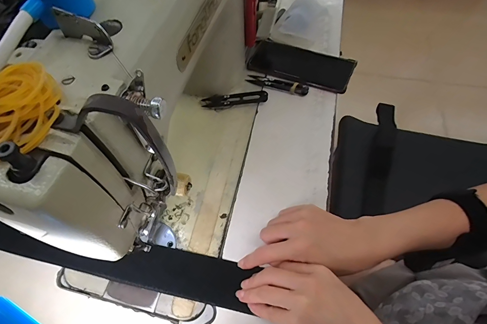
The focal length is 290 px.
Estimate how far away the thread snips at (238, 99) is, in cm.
44.9
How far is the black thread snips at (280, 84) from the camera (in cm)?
46.6
